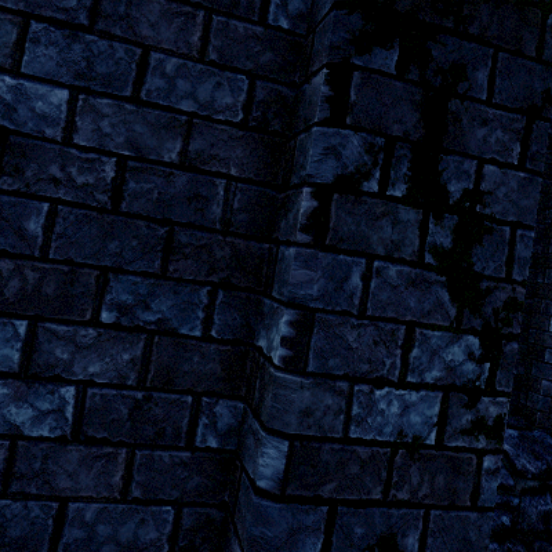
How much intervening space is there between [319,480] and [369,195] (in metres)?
0.86

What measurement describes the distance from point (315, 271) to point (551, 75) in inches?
42.2

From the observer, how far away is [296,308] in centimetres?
134

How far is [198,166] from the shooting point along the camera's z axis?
1468 millimetres

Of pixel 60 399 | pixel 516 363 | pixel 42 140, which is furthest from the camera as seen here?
pixel 516 363

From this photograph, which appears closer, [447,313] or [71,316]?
[71,316]

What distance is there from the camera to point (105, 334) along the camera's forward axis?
1427mm

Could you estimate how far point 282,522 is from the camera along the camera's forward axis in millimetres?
1365

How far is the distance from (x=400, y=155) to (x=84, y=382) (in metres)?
1.24

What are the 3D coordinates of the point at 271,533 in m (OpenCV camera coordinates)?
(-0.02, 0.73, 1.36)

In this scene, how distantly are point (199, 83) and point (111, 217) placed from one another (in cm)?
55

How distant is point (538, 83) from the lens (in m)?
1.52

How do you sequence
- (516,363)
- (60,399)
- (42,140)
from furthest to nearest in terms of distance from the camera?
(516,363) → (60,399) → (42,140)

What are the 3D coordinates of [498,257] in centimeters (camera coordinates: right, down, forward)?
(72, -7, 153)

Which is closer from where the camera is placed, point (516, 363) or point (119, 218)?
point (119, 218)

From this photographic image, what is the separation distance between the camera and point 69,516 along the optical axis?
145 centimetres

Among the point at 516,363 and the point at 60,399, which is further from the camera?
the point at 516,363

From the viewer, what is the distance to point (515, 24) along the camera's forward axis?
1473 mm

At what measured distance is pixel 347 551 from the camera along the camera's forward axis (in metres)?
1.44

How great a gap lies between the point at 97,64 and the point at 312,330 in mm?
1089

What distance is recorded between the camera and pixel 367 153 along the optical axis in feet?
4.41

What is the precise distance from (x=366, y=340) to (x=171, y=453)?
0.76m

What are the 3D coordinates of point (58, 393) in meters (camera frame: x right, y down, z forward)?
(-0.70, 0.37, 1.40)
